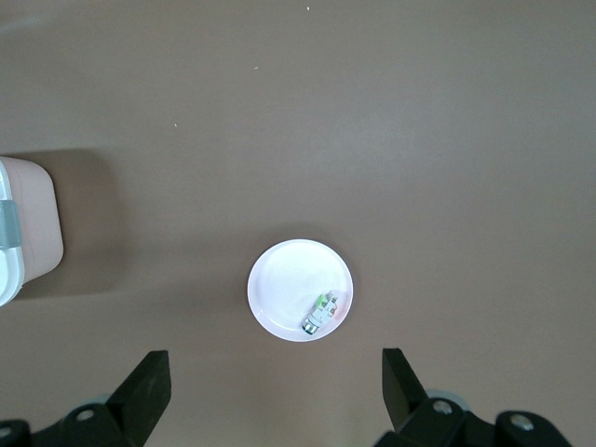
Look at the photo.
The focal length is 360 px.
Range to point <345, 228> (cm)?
63.3 cm
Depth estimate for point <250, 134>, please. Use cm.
61.5 cm
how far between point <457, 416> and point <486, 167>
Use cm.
60.7 cm
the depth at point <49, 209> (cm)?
60.2 cm
